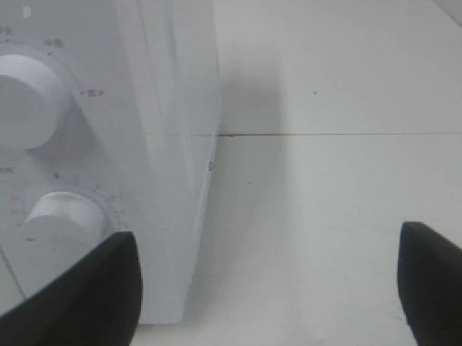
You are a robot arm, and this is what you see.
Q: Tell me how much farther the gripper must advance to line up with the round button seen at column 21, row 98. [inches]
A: 3.0in
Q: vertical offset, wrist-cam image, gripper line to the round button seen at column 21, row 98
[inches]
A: 0.9in up
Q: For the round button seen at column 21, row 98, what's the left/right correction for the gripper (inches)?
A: 3.7in to the left
